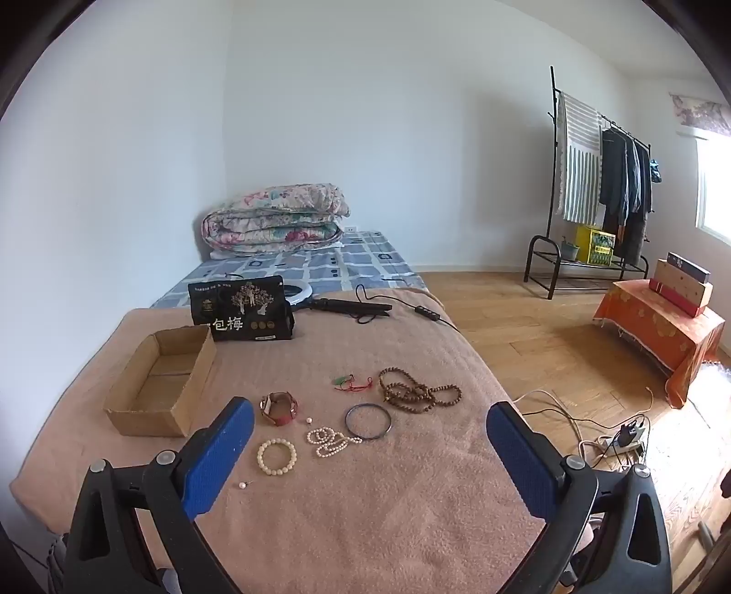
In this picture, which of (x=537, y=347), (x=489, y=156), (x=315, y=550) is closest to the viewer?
(x=315, y=550)

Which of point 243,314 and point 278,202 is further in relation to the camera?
point 278,202

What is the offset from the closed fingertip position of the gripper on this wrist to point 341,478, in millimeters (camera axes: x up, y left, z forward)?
(-169, 34, 189)

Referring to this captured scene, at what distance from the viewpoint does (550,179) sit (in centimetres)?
172.1

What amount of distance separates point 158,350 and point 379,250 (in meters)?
1.077

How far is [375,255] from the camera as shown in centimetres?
128.5

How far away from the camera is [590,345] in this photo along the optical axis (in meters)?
1.112

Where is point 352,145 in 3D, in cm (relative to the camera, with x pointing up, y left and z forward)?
(108.5, 9.0, 154.7)

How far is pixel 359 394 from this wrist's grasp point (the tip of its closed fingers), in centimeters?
34.2

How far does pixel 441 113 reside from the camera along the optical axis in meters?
1.477

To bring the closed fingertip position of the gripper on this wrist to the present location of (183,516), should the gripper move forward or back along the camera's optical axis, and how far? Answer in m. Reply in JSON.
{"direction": "back", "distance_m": 0.085}

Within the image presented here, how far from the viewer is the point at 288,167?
155.6 centimetres

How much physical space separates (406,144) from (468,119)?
20.18 inches

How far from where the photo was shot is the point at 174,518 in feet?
0.138

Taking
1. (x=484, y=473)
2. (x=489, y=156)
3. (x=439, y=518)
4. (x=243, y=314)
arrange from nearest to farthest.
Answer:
(x=439, y=518) → (x=484, y=473) → (x=243, y=314) → (x=489, y=156)

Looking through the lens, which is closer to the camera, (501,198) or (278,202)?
(278,202)

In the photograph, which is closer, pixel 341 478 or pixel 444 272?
pixel 341 478

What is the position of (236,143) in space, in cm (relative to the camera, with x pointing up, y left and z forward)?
(111.7, 84.1, 141.7)

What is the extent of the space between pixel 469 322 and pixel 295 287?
90.3cm

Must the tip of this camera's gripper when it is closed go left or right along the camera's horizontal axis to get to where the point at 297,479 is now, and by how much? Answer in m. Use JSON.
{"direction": "left", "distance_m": 0.091}

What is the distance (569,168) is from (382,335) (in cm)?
180.4

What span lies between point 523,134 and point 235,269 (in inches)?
84.76

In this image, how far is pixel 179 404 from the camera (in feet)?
1.107

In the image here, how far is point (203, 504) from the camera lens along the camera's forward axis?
0.062 meters

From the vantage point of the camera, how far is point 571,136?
47.46 inches

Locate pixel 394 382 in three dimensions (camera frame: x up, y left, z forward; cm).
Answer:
(-11.4, -4.8, 48.3)

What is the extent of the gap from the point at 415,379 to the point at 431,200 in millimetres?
1617
